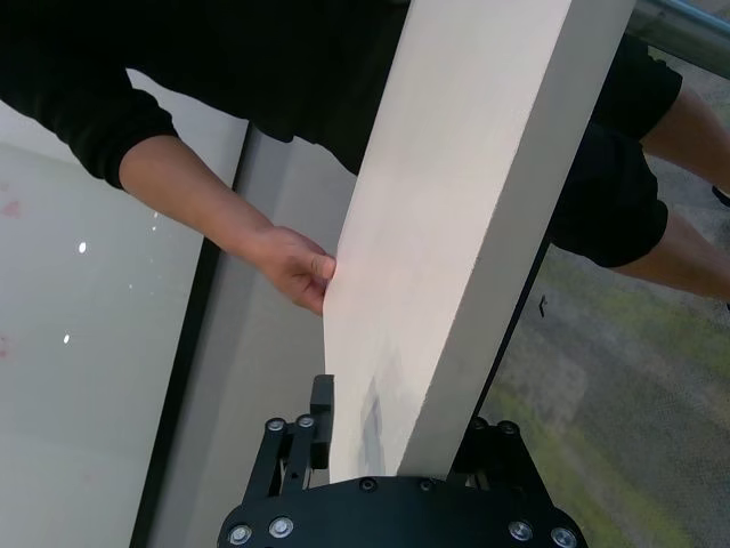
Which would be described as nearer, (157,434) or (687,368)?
(687,368)

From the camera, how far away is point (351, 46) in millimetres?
536

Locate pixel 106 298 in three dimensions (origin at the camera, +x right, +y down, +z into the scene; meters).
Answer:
(-0.757, 0.059, 1.330)

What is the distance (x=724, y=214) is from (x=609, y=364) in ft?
1.339

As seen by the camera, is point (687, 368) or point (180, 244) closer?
point (687, 368)

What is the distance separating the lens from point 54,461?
4.741ft

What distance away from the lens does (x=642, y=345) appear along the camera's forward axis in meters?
1.002

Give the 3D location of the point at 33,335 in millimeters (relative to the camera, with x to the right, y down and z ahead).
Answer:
(-973, 168, 1322)

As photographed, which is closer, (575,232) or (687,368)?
(575,232)

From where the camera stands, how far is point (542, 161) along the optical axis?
0.110 m

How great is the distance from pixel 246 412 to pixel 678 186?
1.383m

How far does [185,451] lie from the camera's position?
1.506 metres

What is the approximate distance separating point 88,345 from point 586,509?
143.4 centimetres

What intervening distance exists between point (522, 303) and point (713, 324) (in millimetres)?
653

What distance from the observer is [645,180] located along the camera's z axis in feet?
1.836

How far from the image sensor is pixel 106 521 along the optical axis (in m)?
1.536

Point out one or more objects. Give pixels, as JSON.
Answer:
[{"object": "tabletop", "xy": [456, 228]}]

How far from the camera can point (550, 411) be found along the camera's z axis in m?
1.237
